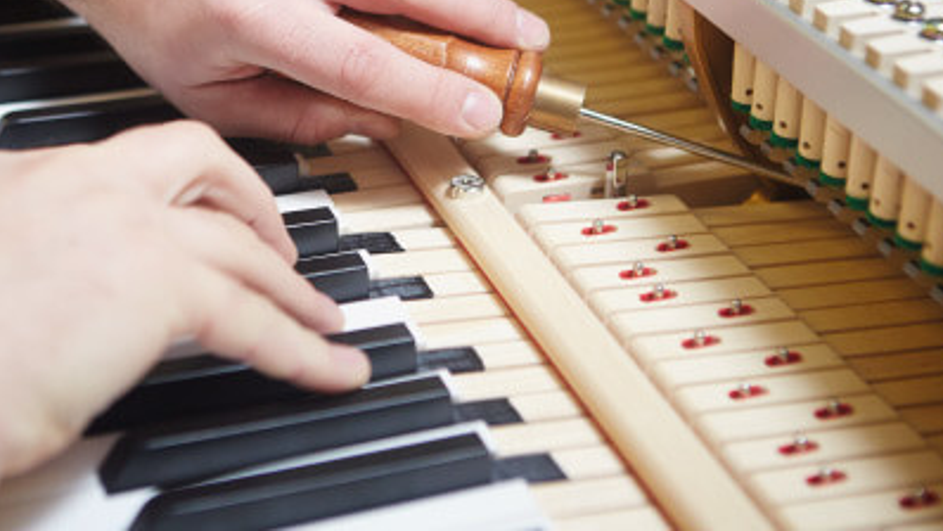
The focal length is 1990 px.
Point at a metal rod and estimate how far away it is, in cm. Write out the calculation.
Pixel: (688, 145)
Endpoints: (579, 110), (802, 183)
Apparent size = √((802 − 579)² + (183 − 110)²) = 235 px
Real size ≈ 6.7 cm
Distance = focal length × real size / apparent size = 1990 × 6.7 / 235 = 56.7 cm
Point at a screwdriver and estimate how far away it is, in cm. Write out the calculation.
Pixel: (531, 86)
Endpoints: (342, 15), (797, 186)
Apparent size = √((797 − 342)² + (186 − 15)²) = 486 px
Real size ≈ 13.4 cm
Distance = focal length × real size / apparent size = 1990 × 13.4 / 486 = 54.9 cm
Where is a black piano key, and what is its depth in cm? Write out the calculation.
Pixel: (271, 434)
Endpoints: (100, 468), (451, 401)
Apparent size = √((451 − 100)² + (468 − 401)²) = 357 px
Real size ≈ 8.7 cm
Distance = focal length × real size / apparent size = 1990 × 8.7 / 357 = 48.5 cm
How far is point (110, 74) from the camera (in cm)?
63.5
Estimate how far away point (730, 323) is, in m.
0.519
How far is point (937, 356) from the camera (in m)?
0.513
